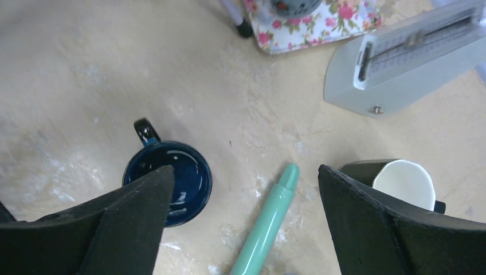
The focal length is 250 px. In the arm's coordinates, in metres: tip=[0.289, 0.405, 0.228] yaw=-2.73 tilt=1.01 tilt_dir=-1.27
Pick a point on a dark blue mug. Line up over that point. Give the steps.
Dark blue mug: at (161, 153)
Where the gripper would land: (220, 186)
Error right in the picture ≈ -0.070 m
Error up in the picture ≈ 0.036 m
Picture right, in the arm's axes = (cos(yaw), sin(yaw)) = (cos(-2.73), sin(-2.73)) = (-0.916, -0.400)
Picture up, in the arm's axes = (-sin(yaw), cos(yaw)) = (0.400, -0.916)
Move = error right · picture right + error up · picture up = -0.070 · (-0.916, -0.400) + 0.036 · (0.400, -0.916) = (0.079, -0.005) m
New position = tip + move = (0.289, 0.405) + (0.079, -0.005) = (0.368, 0.400) m
Distance to move = √(0.079² + (-0.005)²) = 0.079 m
Lined up already (within 0.02 m)? 0.079 ≥ 0.02, so no
